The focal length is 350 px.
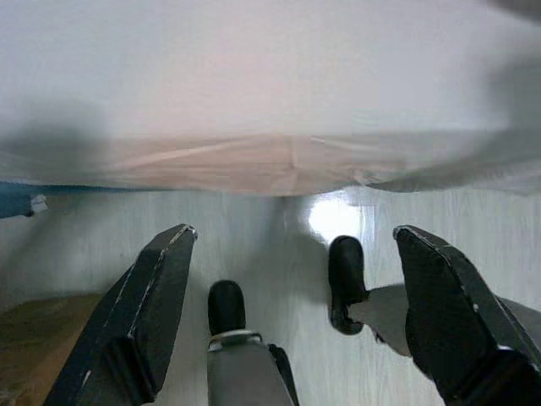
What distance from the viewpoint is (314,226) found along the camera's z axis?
2.280 feet

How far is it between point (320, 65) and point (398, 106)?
0.067 meters

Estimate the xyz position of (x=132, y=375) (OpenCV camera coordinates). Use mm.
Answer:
(-30, 36, 72)

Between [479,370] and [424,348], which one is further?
[424,348]

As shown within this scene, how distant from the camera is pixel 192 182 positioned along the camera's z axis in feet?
1.282

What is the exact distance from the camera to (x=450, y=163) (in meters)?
0.298

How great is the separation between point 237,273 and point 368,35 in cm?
52.9

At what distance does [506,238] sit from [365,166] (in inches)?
22.88

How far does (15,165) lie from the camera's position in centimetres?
32.5

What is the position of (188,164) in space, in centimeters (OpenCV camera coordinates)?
(-7.8, -3.6, 31.9)

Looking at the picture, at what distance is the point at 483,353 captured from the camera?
0.068m

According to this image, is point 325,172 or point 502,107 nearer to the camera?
point 502,107

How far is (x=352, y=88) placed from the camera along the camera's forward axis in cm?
26.3

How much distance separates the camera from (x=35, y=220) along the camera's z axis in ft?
2.182

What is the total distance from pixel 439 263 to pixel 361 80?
0.687 feet

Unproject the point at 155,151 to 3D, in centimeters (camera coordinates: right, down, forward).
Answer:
(-10.2, -4.4, 29.6)

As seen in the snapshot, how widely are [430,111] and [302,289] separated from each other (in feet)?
1.644

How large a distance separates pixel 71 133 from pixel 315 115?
0.655 feet

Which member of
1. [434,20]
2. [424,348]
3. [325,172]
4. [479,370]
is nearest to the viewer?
[479,370]

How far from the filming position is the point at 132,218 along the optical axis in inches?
26.54

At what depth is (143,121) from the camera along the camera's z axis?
274mm

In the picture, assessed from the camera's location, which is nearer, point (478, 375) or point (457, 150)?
point (478, 375)

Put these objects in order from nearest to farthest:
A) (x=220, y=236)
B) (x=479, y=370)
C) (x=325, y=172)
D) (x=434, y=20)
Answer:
(x=479, y=370), (x=434, y=20), (x=325, y=172), (x=220, y=236)
